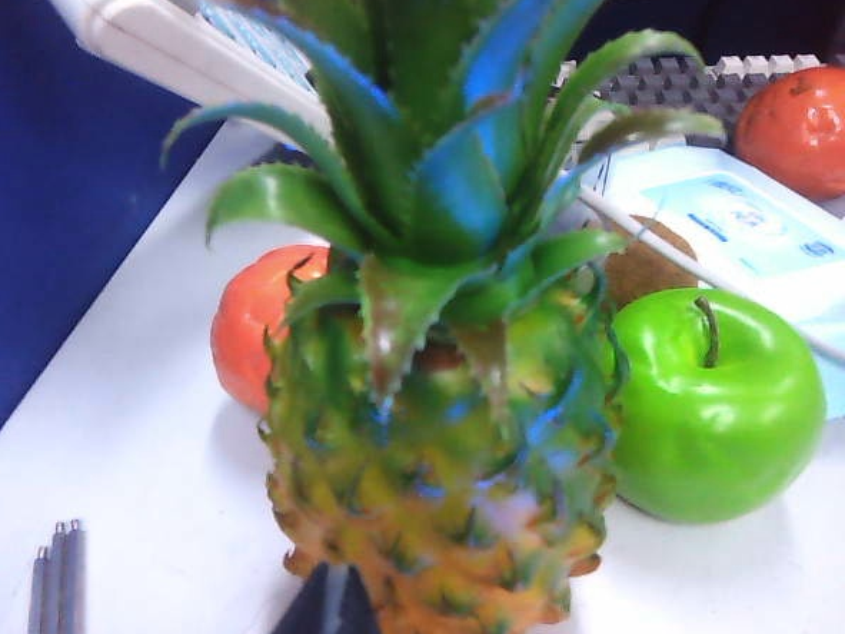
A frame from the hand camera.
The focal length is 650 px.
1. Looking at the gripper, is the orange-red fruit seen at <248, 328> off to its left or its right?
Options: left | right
left
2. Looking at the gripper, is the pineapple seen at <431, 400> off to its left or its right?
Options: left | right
right
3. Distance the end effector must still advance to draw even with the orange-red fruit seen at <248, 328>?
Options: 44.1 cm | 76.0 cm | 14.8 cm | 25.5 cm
14.8 cm
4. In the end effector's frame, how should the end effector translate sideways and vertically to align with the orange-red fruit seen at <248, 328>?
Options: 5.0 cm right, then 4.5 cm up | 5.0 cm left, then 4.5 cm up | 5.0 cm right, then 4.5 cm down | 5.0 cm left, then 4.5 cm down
5.0 cm left, then 4.5 cm down
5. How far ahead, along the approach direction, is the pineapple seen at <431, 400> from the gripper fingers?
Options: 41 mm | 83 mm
41 mm
